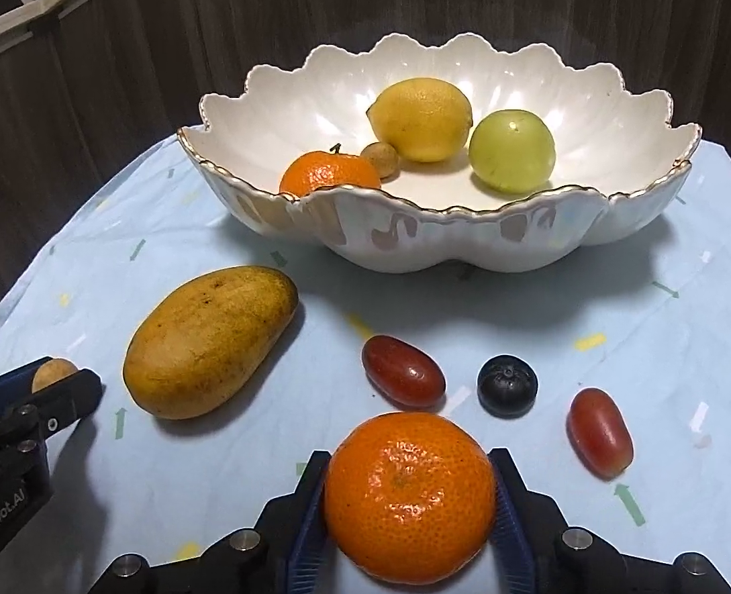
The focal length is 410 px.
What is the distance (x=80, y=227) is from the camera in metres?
0.269

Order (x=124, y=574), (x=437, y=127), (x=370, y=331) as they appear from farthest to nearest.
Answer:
(x=437, y=127) → (x=370, y=331) → (x=124, y=574)

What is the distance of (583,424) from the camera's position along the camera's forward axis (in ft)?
0.373

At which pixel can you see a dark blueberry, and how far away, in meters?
(507, 385), 0.128 meters

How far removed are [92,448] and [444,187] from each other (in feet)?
0.726

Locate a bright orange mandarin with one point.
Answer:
[410,498]

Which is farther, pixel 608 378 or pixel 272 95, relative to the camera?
pixel 272 95

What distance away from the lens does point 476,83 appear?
30.1 cm

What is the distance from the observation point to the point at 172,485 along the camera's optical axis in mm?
124

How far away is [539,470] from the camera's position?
0.114 m

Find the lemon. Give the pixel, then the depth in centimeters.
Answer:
[421,119], 21.9 centimeters

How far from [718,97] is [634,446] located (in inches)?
24.58

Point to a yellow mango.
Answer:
(209, 341)

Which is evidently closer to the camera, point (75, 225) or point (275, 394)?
point (275, 394)

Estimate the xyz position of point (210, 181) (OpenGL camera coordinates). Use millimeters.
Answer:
(-62, 47, -153)

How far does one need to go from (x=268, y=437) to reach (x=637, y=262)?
7.41 inches

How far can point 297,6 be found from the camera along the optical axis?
49.6 cm

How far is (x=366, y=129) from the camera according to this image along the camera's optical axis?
300mm

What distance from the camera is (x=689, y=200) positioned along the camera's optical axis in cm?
21.7

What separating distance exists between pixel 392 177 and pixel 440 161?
3.4 cm

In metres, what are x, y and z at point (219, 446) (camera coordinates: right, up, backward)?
(-0.053, -0.051, -0.135)
